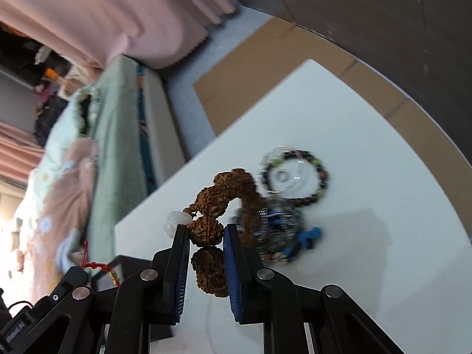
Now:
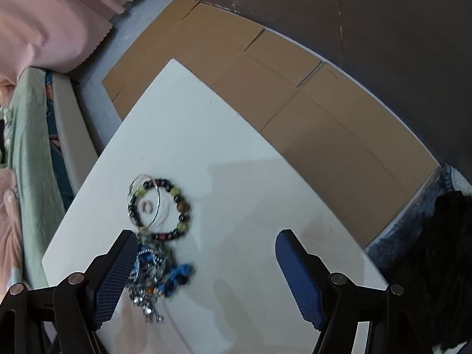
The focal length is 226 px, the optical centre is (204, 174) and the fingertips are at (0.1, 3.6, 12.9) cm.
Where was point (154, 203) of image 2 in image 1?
[290, 172]
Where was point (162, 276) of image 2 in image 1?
[291, 238]
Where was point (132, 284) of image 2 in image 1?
[254, 246]
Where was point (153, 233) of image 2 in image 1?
[286, 199]
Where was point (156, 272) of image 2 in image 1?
[283, 235]
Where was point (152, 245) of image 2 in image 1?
[282, 209]
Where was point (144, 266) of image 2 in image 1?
[270, 229]
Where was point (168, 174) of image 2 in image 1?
[308, 149]
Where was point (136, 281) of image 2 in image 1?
[260, 243]
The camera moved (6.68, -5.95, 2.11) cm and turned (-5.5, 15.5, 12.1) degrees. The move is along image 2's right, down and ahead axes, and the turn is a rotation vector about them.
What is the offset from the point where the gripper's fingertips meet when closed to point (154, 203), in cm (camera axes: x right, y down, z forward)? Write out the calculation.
In image 1: (290, 172)
Lens distortion: too large to triangulate
Depth ≈ 20.0 cm
Right of the camera = (x - centre x) * depth / focal length = (154 - 204) * 20.0 / 226 = -4.4 cm
Down from the camera = (y - centre y) * depth / focal length = (203 - 174) * 20.0 / 226 = 2.6 cm
Offset = (right, down, depth) - fingertips = (-4.4, 2.6, 20.0) - (0.1, 3.6, 12.9) = (-4.5, -1.0, 7.1) cm
Would the fingertips close on that exact spot? no
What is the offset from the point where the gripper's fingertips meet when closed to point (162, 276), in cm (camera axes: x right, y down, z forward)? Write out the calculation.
In image 1: (291, 238)
Lens distortion: large, but it has little effect on this depth
With the camera's turn undone = (291, 238) rotated by (5.5, -15.5, -12.1) degrees = (234, 200)
Parallax in y = 200 - 276 = -76 px
Pixels from centre = 200 - 174 = 26 px
Depth = (focal length * move down - pixels from centre * move ahead) / parallax = (226 * (-5.95) - 26 * 2.11) / (-76) = (-1344.7 - 54.86) / (-76) = -1399.56 / (-76) = 18.4 cm
Right of the camera ≈ -3.6 cm
Down from the camera ≈ 8.9 cm
Offset = (right, down, depth) - fingertips = (-3.6, 8.9, 18.4) - (0.1, 3.6, 12.9) = (-3.7, 5.3, 5.5) cm
Would the fingertips close on that exact spot? no
